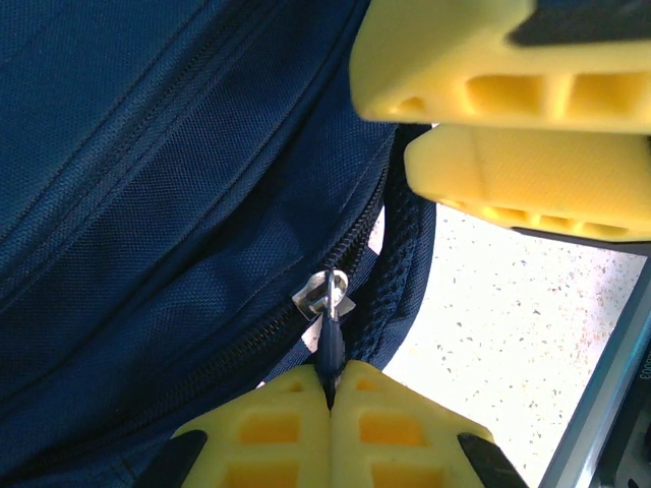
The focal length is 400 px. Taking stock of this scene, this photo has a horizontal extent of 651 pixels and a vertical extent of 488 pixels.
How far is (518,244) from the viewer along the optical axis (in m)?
0.243

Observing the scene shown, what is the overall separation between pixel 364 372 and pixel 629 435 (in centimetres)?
26.0

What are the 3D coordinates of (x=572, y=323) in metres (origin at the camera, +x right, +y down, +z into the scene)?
(0.157, 0.051, 0.250)

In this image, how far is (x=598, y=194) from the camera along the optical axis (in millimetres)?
89

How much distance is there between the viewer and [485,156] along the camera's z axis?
0.103m

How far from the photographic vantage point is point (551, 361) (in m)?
0.237

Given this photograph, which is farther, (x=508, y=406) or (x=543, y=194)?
(x=508, y=406)

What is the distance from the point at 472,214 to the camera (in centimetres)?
10.7

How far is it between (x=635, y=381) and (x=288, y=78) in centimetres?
29.7

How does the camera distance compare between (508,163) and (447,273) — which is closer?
(508,163)

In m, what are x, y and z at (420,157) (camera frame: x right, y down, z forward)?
(0.027, -0.024, 0.111)

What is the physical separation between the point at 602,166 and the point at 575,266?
200 mm

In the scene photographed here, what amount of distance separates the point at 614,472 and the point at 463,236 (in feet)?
0.560

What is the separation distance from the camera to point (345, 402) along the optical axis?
0.072 m

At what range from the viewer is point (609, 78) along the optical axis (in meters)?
0.050

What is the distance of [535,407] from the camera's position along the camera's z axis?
0.226 m

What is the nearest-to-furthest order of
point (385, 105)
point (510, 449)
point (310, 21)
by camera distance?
point (385, 105), point (310, 21), point (510, 449)

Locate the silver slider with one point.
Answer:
[326,292]
